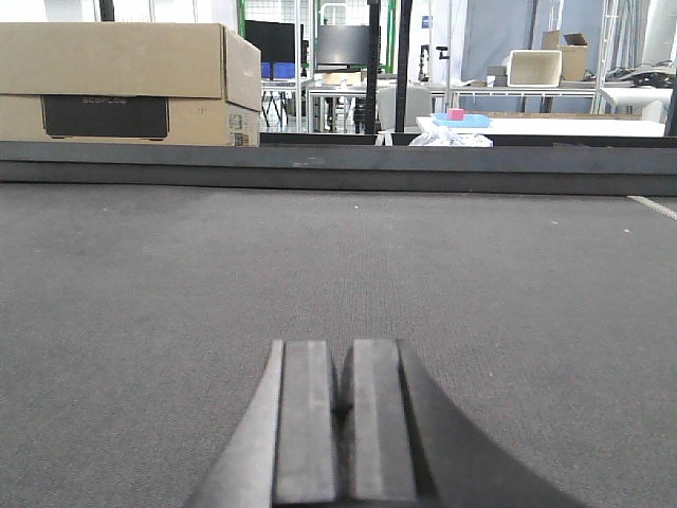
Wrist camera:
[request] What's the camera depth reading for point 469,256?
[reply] 644 millimeters
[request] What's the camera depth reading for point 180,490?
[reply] 292 millimeters
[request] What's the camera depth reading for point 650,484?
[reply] 298 millimeters
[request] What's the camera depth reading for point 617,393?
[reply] 379 millimeters
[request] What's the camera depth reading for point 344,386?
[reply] 100 millimeters
